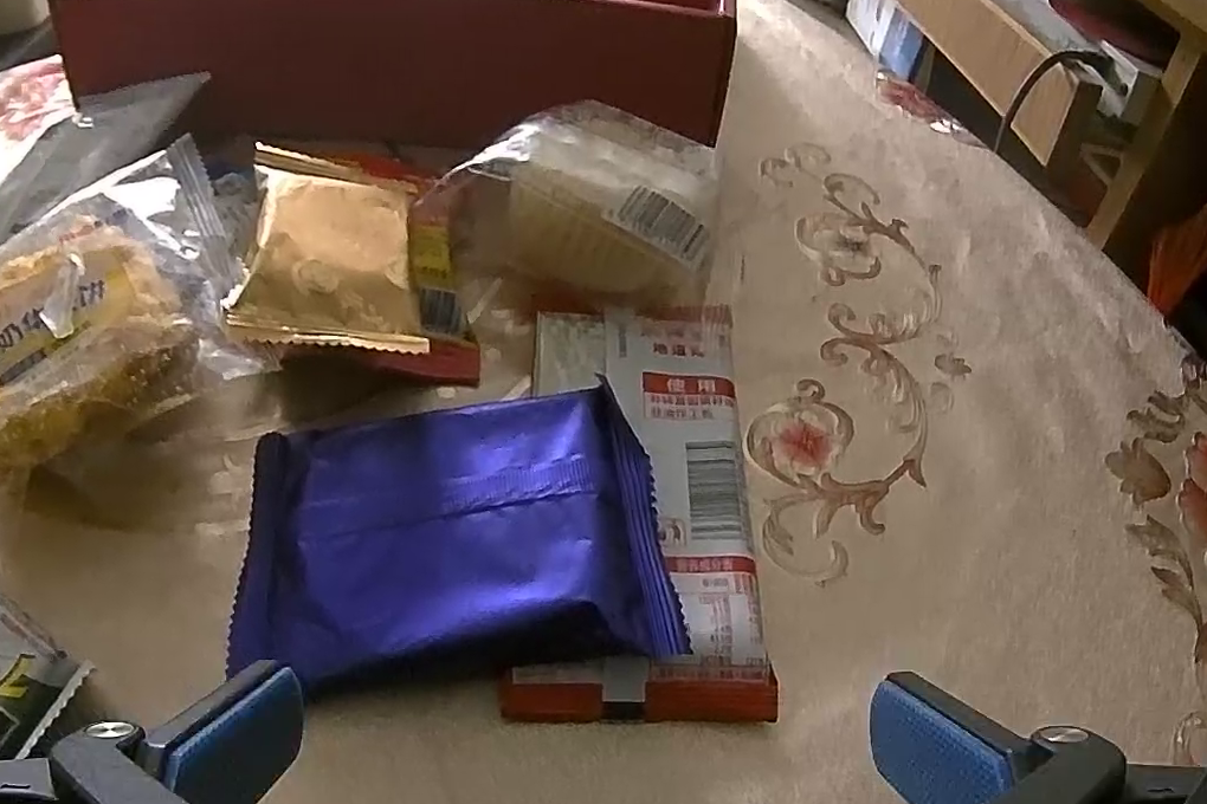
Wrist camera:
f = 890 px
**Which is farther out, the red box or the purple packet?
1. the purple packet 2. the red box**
2

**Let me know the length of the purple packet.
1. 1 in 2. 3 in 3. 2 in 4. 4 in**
4

